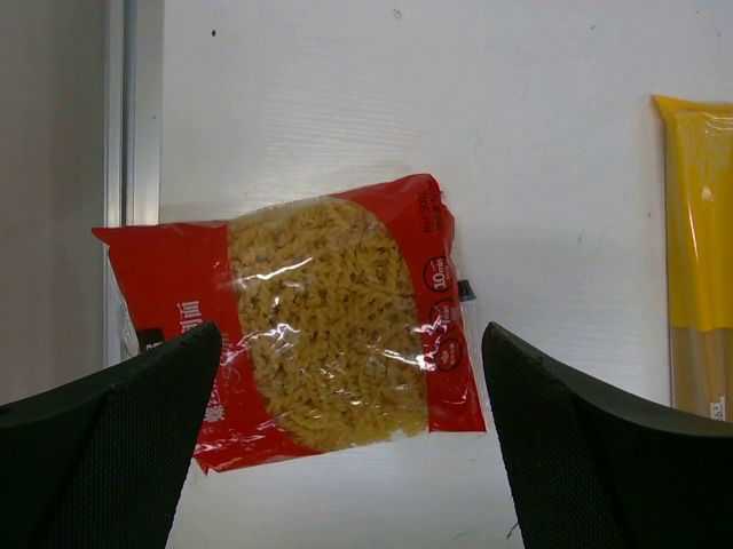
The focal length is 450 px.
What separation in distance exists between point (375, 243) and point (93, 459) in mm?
199

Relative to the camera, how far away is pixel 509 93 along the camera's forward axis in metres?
0.297

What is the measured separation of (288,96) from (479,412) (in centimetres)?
24.4

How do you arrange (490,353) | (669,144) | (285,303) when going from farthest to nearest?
(669,144) → (285,303) → (490,353)

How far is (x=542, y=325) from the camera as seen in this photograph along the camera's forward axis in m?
0.309

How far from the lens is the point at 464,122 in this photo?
0.299m

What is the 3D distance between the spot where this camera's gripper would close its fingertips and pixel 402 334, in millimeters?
129

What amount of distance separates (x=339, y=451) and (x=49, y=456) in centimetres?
26.4

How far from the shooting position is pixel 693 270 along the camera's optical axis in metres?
0.284

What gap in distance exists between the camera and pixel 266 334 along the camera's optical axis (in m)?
0.261

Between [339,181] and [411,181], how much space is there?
2.14 inches

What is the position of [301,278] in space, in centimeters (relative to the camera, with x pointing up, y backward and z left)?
(0.0, -26.1, 3.7)

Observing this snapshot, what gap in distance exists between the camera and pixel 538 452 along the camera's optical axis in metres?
0.096

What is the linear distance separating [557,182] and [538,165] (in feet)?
0.056

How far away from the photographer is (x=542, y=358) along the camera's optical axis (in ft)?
0.355

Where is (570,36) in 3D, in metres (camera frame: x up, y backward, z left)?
(0.161, -0.294, -0.135)

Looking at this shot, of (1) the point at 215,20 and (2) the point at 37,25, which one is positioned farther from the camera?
(2) the point at 37,25

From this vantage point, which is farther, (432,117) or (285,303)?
(432,117)

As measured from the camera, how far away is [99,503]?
0.271 feet

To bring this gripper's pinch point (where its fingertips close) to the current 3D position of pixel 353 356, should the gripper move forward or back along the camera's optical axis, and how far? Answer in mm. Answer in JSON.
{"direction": "forward", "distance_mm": 124}

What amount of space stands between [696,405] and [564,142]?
19.5cm

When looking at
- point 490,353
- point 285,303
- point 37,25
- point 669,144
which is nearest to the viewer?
point 490,353

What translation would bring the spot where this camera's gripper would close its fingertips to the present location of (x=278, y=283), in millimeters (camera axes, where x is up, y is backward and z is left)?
(14, -110, 44)

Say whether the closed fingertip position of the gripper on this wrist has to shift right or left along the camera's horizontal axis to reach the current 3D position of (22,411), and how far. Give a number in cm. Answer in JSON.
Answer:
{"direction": "left", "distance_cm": 5.3}

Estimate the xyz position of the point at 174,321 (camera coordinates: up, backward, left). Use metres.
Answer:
(-0.025, -0.258, 0.110)

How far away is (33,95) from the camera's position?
31.7 centimetres

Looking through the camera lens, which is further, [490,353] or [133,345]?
[133,345]
